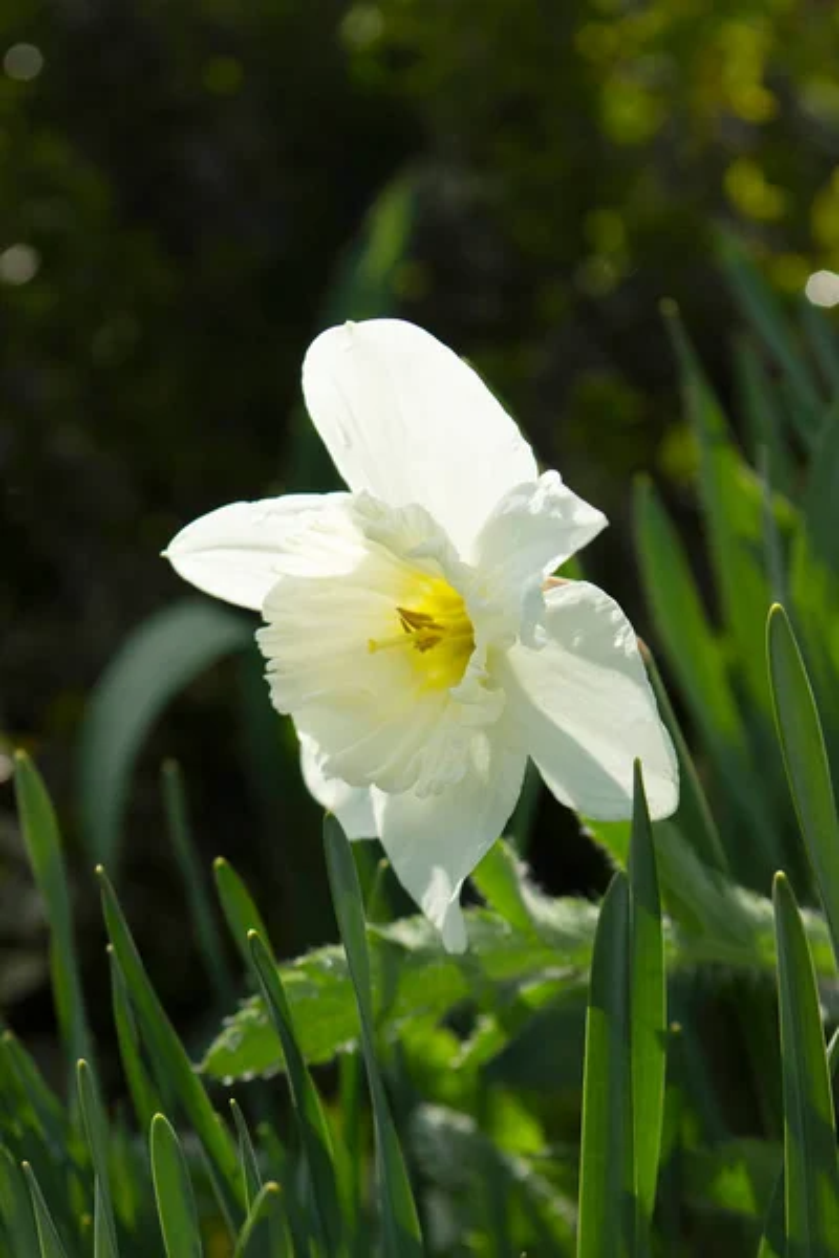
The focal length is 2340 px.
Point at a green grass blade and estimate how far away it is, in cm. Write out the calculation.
Pixel: (647, 1005)
Edges: (638, 766), (647, 1235)
Span in pixels = √((647 − 638)² + (1235 − 766)²) = 469 px
True span ≈ 6.9 cm
Distance from the camera = focal length × true span ÷ span in pixels = 2340 × 6.9 ÷ 469 = 34.4 cm
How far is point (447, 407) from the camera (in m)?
0.370
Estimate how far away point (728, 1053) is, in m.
0.533
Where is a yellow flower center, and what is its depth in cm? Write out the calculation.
Pixel: (433, 632)
Edges: (422, 577), (445, 688)
Span in pixels = √((445 − 422)² + (688 − 577)²) = 113 px
True span ≈ 1.9 cm
Distance from the camera = focal length × true span ÷ span in pixels = 2340 × 1.9 ÷ 113 = 39.3 cm
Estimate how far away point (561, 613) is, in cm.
35.6
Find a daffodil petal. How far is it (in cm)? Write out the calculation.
Pixel: (590, 707)
Edges: (552, 590), (626, 816)
Span in pixels = √((626 − 552)² + (816 − 590)²) = 238 px
True span ≈ 3.6 cm
Distance from the camera = focal length × true span ÷ span in pixels = 2340 × 3.6 ÷ 238 = 35.4 cm
